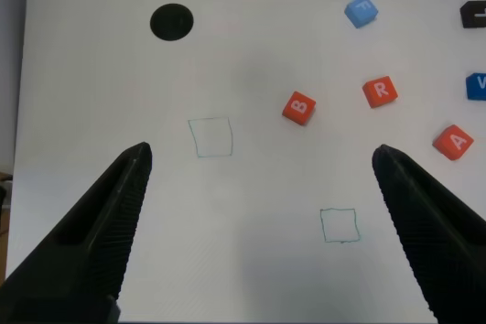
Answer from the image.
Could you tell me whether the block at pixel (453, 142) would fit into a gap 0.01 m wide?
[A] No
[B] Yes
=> [A]
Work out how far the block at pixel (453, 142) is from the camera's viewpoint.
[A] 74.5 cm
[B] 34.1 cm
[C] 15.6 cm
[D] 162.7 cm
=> [B]
